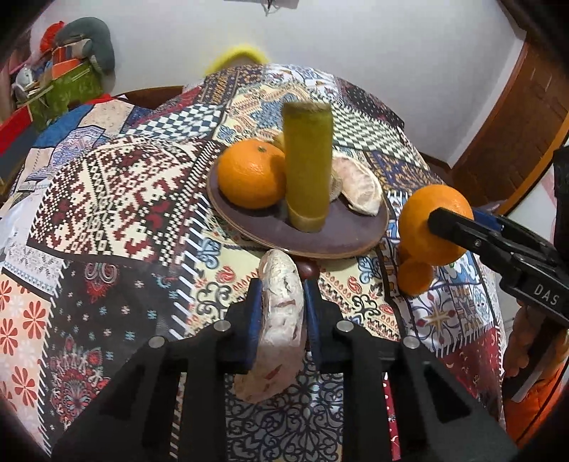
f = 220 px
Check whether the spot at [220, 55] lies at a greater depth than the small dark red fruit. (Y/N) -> Y
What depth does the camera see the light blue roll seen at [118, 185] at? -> There isn't a light blue roll in this view.
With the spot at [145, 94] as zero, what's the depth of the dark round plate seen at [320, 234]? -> approximately -37.9 cm
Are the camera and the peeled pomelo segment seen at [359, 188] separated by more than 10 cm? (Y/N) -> Y
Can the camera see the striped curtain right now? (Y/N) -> N
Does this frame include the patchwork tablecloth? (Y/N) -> Y
